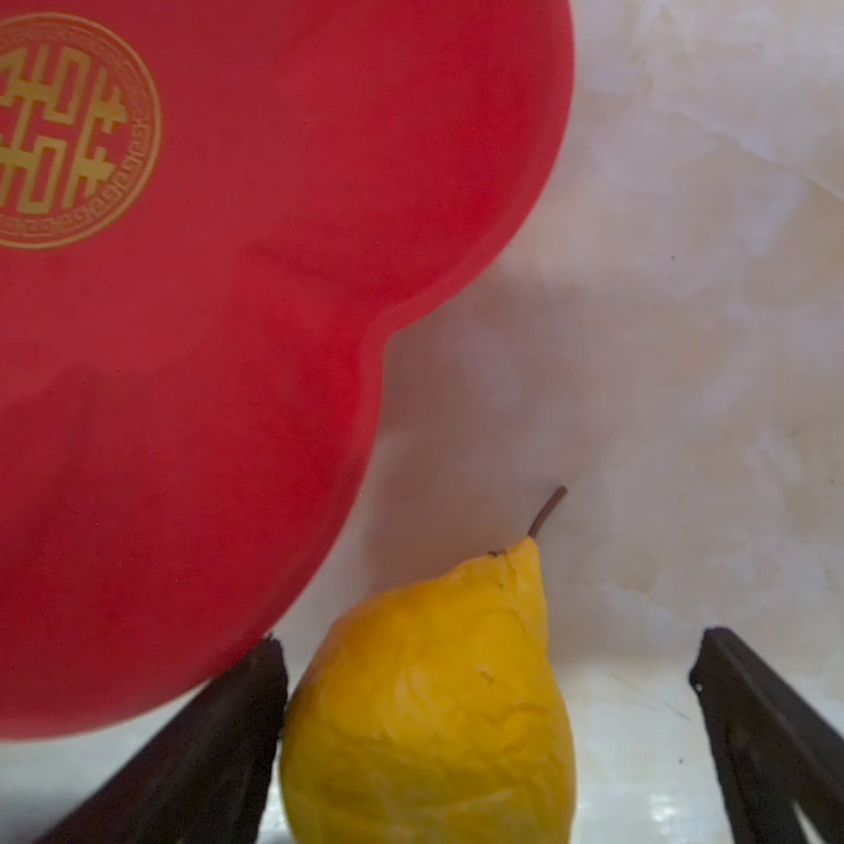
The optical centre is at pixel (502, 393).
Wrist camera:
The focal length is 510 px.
Question: What are the components, in inches, of the vector that starts at the fingertips and ends at the yellow pear? Use camera axes x right, y down, z forward.
Answer: (-0.4, -0.1, -0.8)

